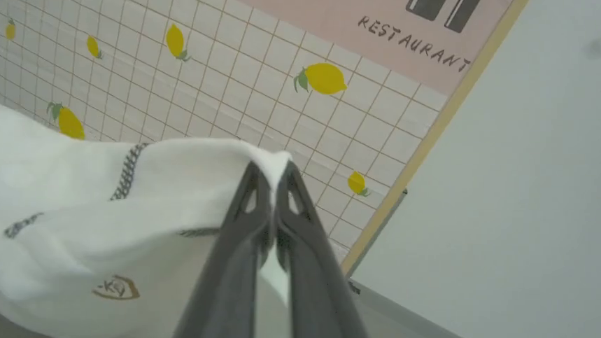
Prompt: Looking at this photo, what's the depth of pixel (360,103) (centimetres)? Answer in JSON.
Response: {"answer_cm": 57.9}

Prompt: Of the two, pixel (484,7) and pixel (426,273), which one is farther back? Answer in JSON.
Response: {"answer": "pixel (426,273)"}

Prompt: Which is further into the scene, pixel (247,12) or pixel (94,90)? Answer in JSON.
Response: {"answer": "pixel (94,90)"}

Prompt: Tell me the distance from the camera to pixel (583,107). In centimetres, please. Answer in JSON.
Response: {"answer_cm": 64.8}

Prompt: How far is pixel (563,111) from me, looking through this camera (centimetres)? Answer in JSON.
Response: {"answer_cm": 65.9}

Prompt: How far is pixel (563,111) away from pixel (426,273) (centimetres)? Answer in JSON.
Response: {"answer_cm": 43.8}

